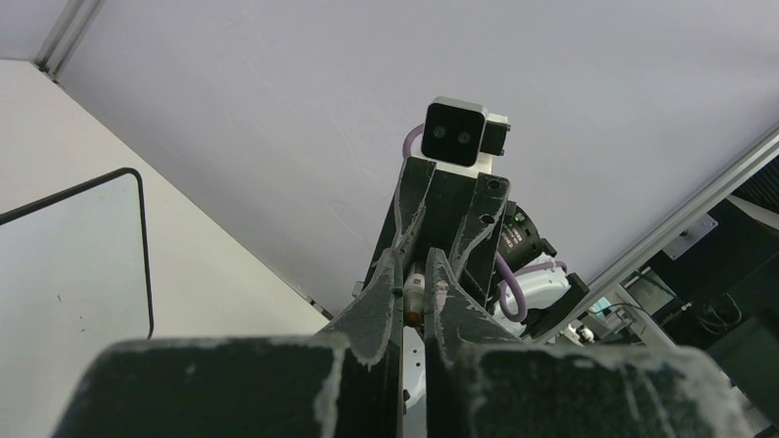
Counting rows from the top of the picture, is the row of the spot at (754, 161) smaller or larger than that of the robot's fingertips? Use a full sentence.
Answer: The row number is smaller for the spot at (754, 161).
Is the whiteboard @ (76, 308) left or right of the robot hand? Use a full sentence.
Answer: With the gripper as reference, the whiteboard @ (76, 308) sits to the left.
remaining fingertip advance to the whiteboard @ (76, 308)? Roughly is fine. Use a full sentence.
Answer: The whiteboard @ (76, 308) lies ahead of the gripper tips, along the gripper axis, by 3 in.
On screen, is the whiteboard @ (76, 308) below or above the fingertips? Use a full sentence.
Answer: In the camera image, the whiteboard @ (76, 308) is below the fingertips.
